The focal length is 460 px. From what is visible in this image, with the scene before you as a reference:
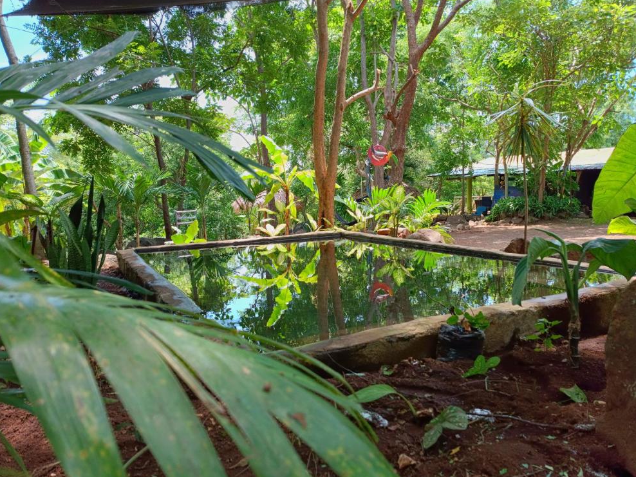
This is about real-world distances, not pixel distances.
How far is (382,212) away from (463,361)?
5837 millimetres

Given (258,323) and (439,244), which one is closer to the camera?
(258,323)

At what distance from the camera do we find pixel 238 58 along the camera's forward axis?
8.77 metres

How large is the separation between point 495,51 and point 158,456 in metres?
14.8

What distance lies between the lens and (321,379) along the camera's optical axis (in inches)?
16.7

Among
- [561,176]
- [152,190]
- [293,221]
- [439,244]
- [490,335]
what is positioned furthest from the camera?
[561,176]

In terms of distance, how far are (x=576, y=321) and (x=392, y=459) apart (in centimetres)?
108

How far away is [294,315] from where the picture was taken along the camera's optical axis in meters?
3.11

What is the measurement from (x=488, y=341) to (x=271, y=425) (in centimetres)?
218

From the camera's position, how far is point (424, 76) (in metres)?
15.3

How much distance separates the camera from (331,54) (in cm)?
1440

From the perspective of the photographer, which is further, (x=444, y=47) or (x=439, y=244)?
(x=444, y=47)

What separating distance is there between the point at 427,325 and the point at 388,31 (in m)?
10.3

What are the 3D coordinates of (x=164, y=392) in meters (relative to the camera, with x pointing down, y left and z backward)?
(0.09, 0.09, -0.27)

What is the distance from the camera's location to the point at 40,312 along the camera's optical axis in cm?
30

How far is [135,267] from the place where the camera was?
4.24 m

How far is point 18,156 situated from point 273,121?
10.8 meters

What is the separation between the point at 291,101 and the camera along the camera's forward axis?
14833 millimetres

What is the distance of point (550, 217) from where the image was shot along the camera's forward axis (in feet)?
43.0

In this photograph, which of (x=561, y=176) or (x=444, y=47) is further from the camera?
(x=561, y=176)

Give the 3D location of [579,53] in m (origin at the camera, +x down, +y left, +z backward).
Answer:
(-4.40, -6.24, -10.99)

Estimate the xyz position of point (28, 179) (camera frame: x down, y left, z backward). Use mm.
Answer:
(-766, 3784, -6024)

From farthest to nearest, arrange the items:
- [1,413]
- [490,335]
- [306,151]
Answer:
[306,151], [490,335], [1,413]
